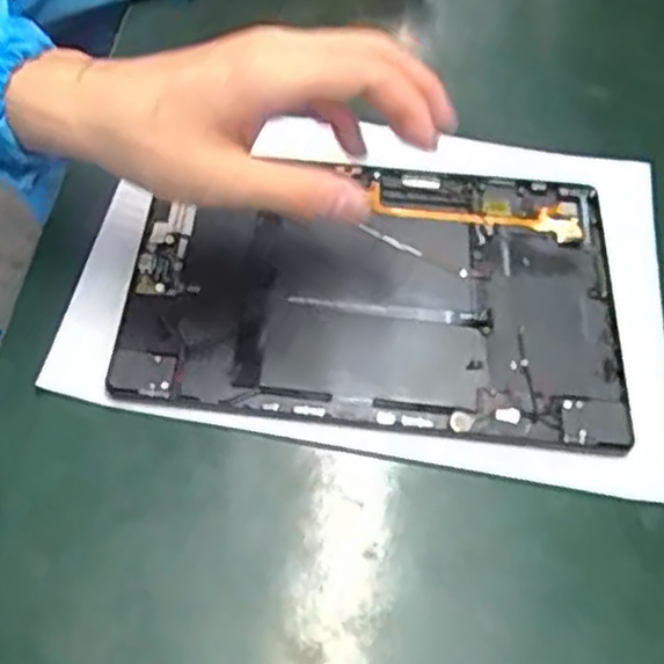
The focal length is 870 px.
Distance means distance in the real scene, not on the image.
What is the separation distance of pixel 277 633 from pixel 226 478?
2.62 inches

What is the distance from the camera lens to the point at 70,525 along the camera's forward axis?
0.358 meters

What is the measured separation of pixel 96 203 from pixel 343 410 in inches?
6.53

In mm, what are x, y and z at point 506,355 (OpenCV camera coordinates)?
(81, 10, 420)

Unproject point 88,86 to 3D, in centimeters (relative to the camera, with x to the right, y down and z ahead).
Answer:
(-10.2, -10.3, 35.3)

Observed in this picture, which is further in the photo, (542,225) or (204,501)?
(542,225)

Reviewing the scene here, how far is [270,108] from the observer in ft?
1.109

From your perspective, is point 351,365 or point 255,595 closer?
point 255,595

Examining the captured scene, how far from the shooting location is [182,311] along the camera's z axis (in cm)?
42.0

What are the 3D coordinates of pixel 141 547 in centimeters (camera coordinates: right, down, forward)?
(-7.7, 8.7, 35.6)

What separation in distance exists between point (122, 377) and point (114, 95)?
12.7cm

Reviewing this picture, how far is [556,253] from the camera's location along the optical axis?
45.7 cm

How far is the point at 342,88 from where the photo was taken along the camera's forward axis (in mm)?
343

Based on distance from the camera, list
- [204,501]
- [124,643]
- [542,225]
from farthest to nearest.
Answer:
1. [542,225]
2. [204,501]
3. [124,643]

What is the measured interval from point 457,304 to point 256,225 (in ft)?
0.362

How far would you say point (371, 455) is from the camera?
393 mm

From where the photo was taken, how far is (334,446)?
39.2cm

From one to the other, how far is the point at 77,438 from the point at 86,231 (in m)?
0.115

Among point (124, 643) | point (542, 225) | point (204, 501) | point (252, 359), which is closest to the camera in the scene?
point (124, 643)

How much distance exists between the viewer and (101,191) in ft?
1.437

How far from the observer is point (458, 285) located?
44.1 cm

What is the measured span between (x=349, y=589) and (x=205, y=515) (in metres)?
0.065

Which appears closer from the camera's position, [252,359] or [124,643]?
[124,643]
